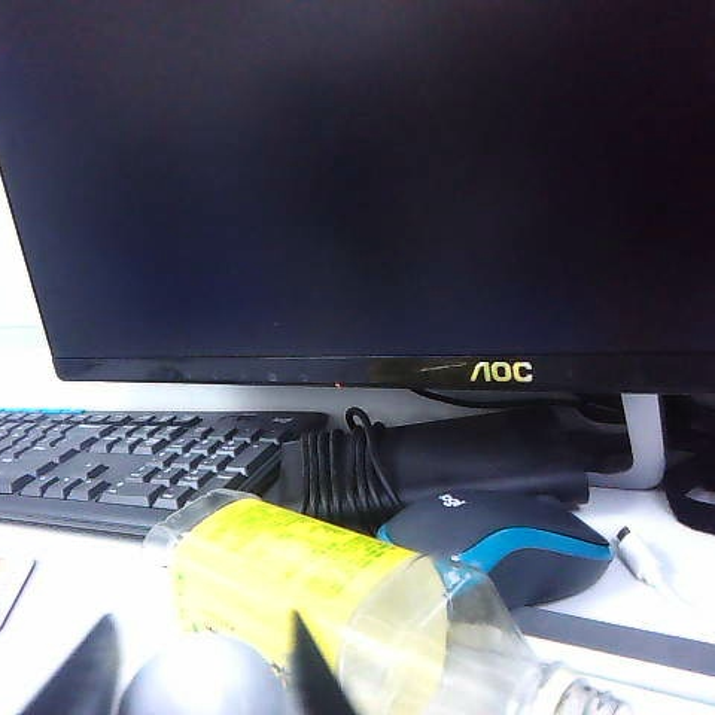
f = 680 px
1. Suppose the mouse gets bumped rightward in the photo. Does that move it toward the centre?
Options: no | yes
no
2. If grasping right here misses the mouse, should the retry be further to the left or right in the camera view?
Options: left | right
right
